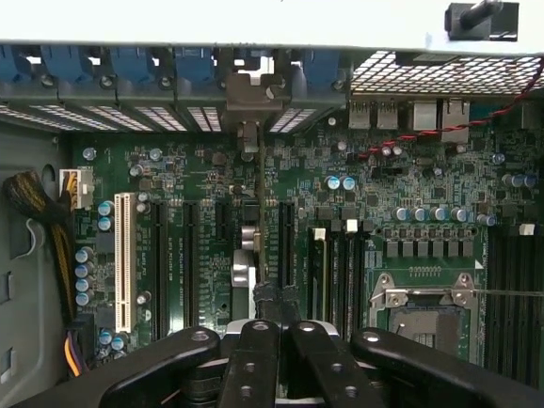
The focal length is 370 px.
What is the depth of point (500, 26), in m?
0.10
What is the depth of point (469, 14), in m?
0.09
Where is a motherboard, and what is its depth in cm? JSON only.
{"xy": [377, 236], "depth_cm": 24.7}
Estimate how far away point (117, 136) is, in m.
0.24
